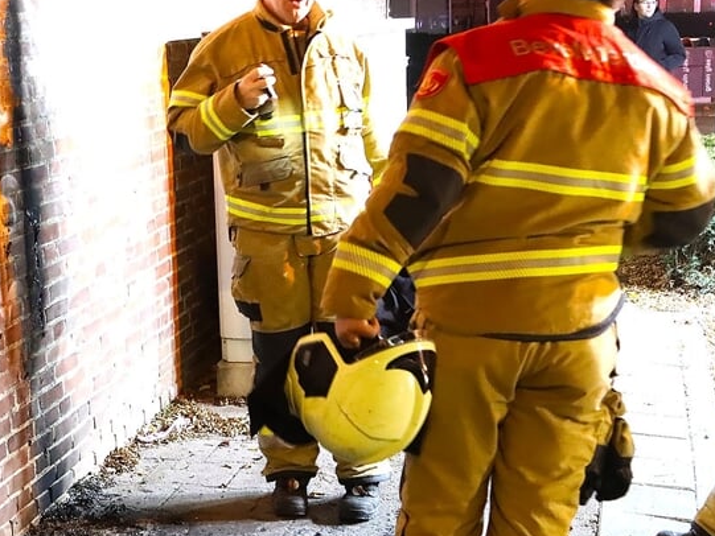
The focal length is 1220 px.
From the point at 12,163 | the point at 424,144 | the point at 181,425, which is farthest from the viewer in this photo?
the point at 181,425

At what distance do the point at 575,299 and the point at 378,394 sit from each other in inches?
25.3

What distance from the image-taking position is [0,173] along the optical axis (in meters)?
4.81

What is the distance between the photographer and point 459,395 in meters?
3.48

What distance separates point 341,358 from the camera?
11.4 ft

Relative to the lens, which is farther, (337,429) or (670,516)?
(670,516)

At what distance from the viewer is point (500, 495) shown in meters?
3.61

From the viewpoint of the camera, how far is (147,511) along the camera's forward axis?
5.34 m

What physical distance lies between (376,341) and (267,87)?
168 cm

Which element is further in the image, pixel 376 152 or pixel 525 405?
pixel 376 152

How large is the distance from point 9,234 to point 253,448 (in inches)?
72.7

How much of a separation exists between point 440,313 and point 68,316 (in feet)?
8.07

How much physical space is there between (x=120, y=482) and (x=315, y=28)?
2277 mm

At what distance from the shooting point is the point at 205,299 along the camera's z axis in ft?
23.8

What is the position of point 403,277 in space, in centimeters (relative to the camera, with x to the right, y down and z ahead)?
(20, 4, 544)

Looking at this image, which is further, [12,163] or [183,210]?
[183,210]

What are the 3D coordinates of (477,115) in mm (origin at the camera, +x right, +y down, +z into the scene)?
(328, -421, 3399)

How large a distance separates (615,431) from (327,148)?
6.64ft

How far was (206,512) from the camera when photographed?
5343 mm

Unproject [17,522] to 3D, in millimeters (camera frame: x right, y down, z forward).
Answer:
(-1416, 1060, 5021)

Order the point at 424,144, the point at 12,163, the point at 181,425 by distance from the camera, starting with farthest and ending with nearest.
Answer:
the point at 181,425 > the point at 12,163 > the point at 424,144

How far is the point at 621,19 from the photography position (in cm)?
1534

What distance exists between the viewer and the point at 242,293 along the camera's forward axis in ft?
17.7
